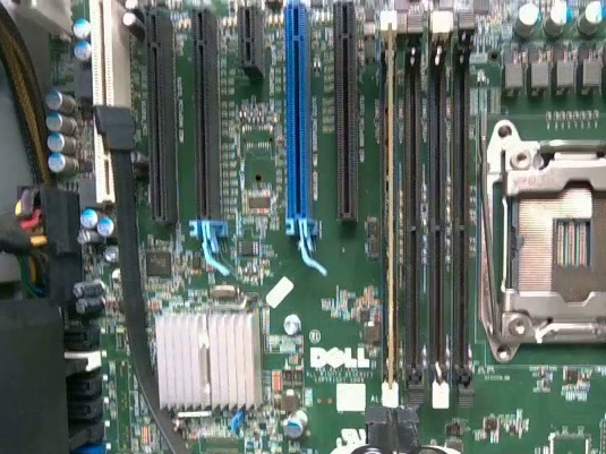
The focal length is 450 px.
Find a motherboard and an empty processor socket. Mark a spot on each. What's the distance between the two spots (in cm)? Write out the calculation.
Motherboard: at (276, 330), depth ≈ 20.1 cm
Empty processor socket: at (573, 243), depth ≈ 18.8 cm
Difference in the image plane ≈ 13.3 cm
Depth difference = 20.1 − 18.8 = 1.3 cm
Total distance = √(difference in the image plane² + depth difference²) = √(13.3² + 1.3²) = 13.4 cm
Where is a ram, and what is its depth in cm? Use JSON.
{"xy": [390, 204], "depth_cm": 18.0}
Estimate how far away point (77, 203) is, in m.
0.200
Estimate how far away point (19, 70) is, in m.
0.186
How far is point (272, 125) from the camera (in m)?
0.196
